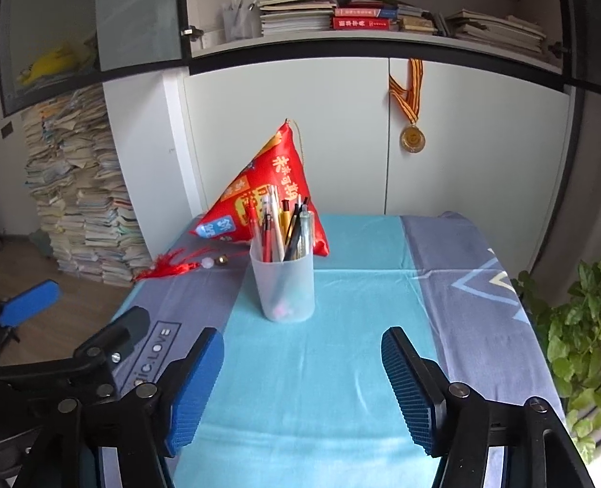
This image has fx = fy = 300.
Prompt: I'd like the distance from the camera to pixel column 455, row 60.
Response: 0.523 meters

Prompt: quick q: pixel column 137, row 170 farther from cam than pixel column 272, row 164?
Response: yes

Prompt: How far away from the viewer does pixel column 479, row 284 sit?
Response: 0.366 meters

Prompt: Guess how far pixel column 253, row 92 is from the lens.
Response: 0.651 meters

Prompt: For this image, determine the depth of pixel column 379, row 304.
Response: 0.358 meters

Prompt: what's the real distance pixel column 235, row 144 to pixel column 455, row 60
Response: 0.598 meters

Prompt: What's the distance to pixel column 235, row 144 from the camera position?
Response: 0.736 meters

